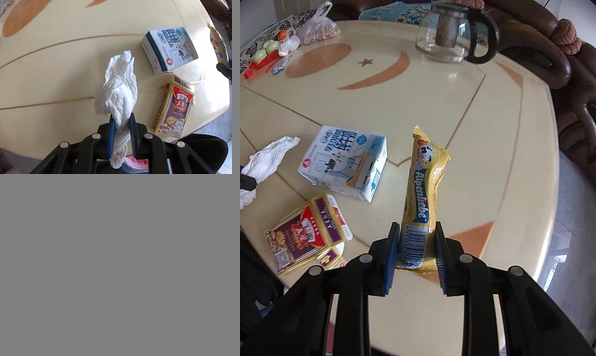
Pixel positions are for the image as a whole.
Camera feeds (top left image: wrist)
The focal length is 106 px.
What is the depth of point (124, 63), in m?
0.129
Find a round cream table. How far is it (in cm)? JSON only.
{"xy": [54, 63], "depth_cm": 14.6}
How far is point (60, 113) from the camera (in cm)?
14.9
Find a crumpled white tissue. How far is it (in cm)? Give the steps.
Location: (118, 87)
Endpoints: (94, 104), (132, 111)
Apparent span = sqrt((132 - 94)^2 + (111 - 104)^2) = 39 px
Actual span ≈ 4.6 cm
Depth = focal length * actual span / apparent span = 106 * 4.6 / 39 = 12.5 cm
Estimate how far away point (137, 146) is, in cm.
7.0
